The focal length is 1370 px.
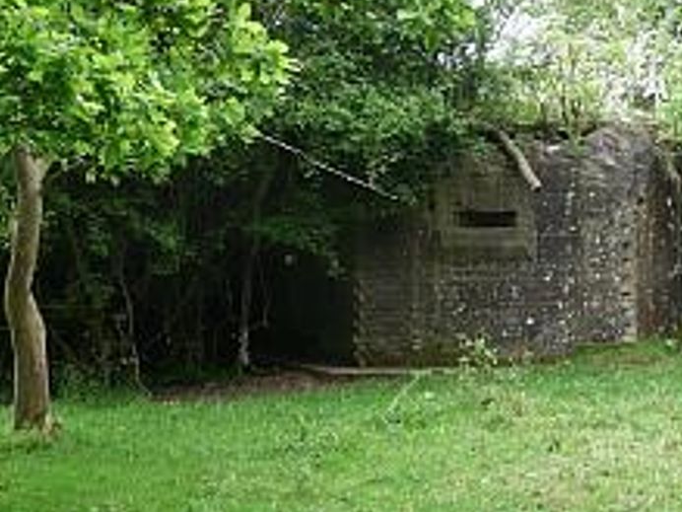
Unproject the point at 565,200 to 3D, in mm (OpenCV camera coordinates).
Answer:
(3419, -842, 20976)

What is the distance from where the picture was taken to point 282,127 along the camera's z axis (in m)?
18.2

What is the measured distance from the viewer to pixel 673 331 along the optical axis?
2239cm

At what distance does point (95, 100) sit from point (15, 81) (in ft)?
2.11

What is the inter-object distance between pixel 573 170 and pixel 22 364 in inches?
401

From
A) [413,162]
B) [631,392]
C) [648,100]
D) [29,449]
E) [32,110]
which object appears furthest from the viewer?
[648,100]

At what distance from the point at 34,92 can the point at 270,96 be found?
3.67 meters

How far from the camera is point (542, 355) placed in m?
20.5

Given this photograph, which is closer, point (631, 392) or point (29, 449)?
point (29, 449)

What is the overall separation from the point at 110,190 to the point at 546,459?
28.7 feet

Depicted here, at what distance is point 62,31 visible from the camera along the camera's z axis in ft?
29.2

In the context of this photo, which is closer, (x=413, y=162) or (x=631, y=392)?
(x=631, y=392)

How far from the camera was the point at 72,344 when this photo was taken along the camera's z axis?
19.9 m

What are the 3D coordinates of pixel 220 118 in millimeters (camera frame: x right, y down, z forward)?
(-1004, -1140, 11419)

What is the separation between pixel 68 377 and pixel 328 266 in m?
4.17

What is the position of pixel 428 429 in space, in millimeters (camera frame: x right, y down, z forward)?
(869, 1728, 13700)

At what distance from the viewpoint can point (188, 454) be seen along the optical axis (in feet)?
42.6

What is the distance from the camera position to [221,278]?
21.3 metres

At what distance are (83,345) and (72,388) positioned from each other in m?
1.39

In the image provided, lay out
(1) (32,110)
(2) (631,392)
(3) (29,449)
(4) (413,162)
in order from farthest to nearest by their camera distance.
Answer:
1. (4) (413,162)
2. (2) (631,392)
3. (3) (29,449)
4. (1) (32,110)

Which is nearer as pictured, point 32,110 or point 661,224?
point 32,110

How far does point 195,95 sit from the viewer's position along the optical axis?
31.7 feet

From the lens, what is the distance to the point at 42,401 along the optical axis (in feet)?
45.9
